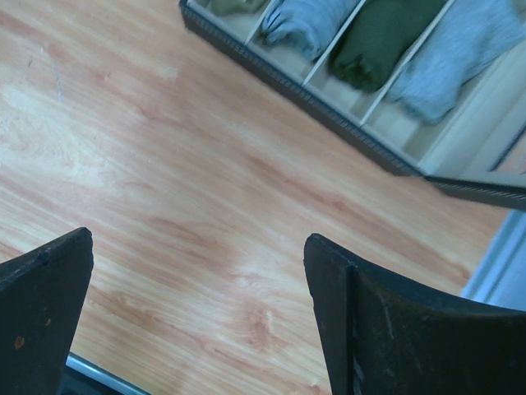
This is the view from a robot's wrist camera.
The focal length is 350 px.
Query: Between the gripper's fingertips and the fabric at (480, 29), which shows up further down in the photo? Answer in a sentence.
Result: The gripper's fingertips are further down in the photo.
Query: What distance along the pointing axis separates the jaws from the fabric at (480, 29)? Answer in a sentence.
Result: Only counting the approach direction, the fabric at (480, 29) is forward of the fingertip plane by 19.9 centimeters.
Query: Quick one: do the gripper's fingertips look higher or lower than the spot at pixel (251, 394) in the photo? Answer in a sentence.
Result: In the photo, the gripper's fingertips appear higher than the spot at pixel (251, 394).
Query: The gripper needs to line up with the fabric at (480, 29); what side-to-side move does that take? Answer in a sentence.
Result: The left/right displacement of the fabric at (480, 29) relative to the tool tip is 21.9 centimeters to the right.
